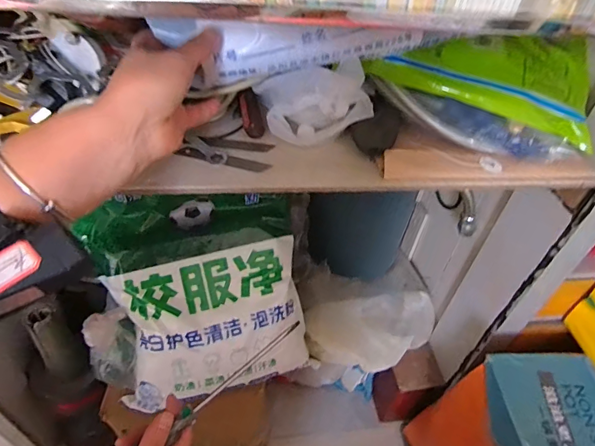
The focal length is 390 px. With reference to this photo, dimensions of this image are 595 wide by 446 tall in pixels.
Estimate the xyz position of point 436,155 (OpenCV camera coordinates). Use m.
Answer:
(0.144, -0.070, 0.408)

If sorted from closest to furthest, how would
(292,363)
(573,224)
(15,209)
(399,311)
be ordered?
1. (15,209)
2. (573,224)
3. (292,363)
4. (399,311)

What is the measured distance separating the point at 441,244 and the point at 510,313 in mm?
233

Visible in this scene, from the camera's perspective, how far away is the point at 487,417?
21.28 inches

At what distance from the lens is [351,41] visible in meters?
0.37

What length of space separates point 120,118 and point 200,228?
40.1 centimetres

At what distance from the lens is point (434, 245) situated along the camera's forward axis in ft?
2.71

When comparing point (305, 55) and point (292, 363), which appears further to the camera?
point (292, 363)

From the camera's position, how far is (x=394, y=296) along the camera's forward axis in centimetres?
79.1

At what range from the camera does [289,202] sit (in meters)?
0.71

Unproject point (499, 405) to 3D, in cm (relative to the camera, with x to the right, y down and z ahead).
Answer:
(26.5, 24.1, 51.9)

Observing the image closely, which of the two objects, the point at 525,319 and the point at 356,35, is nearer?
the point at 356,35

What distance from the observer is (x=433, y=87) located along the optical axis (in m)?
0.40

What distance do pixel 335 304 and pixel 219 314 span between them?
0.24 metres

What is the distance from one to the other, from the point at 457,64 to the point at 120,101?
0.33 meters

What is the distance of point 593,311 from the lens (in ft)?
1.84

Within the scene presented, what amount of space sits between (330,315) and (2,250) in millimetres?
623

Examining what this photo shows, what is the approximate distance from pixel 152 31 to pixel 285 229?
41.2 cm

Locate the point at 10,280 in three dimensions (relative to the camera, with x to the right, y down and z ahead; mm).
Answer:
(-153, 31, 210)

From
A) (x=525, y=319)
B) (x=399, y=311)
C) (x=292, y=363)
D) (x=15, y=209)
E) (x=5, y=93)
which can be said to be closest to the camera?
(x=15, y=209)

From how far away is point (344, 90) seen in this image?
14.92 inches

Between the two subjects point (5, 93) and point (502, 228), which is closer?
point (5, 93)

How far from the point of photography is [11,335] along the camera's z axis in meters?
0.64
